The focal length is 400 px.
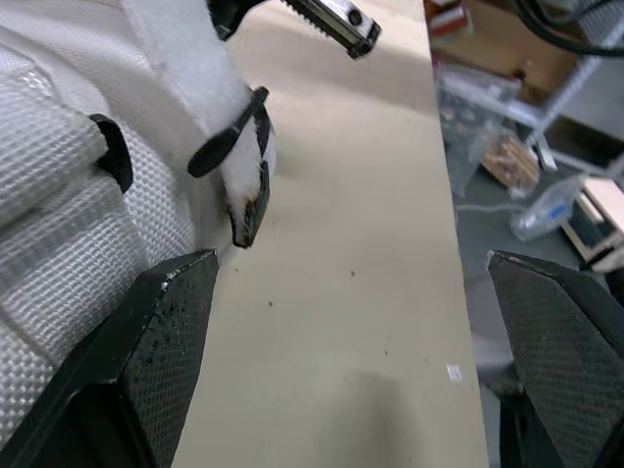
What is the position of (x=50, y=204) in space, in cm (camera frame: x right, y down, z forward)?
(-4.1, -0.5, 6.3)

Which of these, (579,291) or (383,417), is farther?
(383,417)

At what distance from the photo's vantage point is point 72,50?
0.087 metres

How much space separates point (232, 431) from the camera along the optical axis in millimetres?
92

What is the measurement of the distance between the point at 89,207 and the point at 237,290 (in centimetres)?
5.8

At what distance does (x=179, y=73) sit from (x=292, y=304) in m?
0.071

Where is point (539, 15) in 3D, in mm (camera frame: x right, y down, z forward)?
(129, -123, 223)

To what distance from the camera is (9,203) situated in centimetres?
5.7

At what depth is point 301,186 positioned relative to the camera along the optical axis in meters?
0.158

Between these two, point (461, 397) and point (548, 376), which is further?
point (461, 397)

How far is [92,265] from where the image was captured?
0.222 feet

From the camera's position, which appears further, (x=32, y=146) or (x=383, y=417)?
(x=383, y=417)

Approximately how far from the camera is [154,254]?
84mm

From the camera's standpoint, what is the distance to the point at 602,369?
6.0 centimetres

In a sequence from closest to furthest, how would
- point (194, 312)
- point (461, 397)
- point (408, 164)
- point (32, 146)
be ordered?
1. point (32, 146)
2. point (194, 312)
3. point (461, 397)
4. point (408, 164)

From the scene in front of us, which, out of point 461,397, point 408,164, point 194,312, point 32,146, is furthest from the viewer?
point 408,164

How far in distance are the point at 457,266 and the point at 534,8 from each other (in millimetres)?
168

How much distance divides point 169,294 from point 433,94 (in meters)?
0.224

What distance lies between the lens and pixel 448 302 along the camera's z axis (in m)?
0.143

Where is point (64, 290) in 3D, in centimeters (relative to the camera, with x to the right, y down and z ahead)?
(-3.9, 0.9, 6.4)

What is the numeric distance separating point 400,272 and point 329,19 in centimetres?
9.3

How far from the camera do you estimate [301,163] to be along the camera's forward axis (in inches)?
6.62

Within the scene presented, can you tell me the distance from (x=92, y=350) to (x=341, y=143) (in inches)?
5.75
